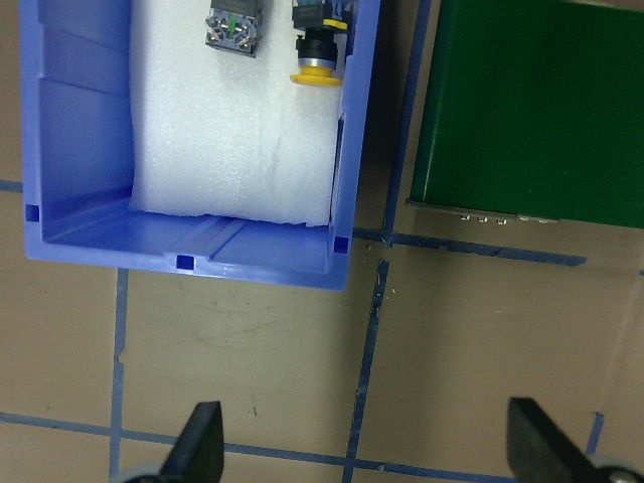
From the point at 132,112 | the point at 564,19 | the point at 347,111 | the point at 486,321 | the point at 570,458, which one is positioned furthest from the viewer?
the point at 486,321

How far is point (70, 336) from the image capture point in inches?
17.77

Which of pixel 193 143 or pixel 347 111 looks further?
pixel 193 143

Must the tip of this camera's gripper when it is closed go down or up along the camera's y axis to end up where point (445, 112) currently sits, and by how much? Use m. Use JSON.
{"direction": "up", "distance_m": 0.151}

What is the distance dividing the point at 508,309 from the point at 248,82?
0.309 meters

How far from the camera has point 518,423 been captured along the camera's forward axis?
13.5 centimetres

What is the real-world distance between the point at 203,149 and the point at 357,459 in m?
0.338

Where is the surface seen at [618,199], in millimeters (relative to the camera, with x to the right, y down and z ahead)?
(216, -32, 343)

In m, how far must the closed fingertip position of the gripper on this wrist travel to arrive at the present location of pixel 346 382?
0.307

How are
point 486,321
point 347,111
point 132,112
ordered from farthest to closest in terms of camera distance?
point 486,321 → point 132,112 → point 347,111

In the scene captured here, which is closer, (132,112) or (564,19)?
(564,19)

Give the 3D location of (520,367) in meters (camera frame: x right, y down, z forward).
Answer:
(0.189, 0.120, 0.451)

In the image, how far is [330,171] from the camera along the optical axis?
0.384 meters

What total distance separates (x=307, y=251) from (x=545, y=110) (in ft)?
0.647

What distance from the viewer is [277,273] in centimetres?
28.8

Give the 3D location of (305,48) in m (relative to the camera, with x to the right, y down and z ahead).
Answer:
(-0.014, -0.141, 0.339)

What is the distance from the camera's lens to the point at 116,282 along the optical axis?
0.439m

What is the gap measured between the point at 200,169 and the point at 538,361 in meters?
0.360

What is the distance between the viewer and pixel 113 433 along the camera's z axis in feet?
1.551

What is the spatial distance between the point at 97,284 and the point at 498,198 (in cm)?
36.3

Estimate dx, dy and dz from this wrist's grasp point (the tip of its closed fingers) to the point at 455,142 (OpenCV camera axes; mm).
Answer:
(82, -130, 177)

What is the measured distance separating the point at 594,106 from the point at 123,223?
35.6 cm

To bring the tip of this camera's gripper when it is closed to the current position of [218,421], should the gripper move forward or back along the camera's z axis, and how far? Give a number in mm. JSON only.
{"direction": "back", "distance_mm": 20}

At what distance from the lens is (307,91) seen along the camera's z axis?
0.371 m

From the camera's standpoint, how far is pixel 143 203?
389mm

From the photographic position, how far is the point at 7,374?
461mm

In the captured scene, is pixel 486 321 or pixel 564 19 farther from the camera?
pixel 486 321
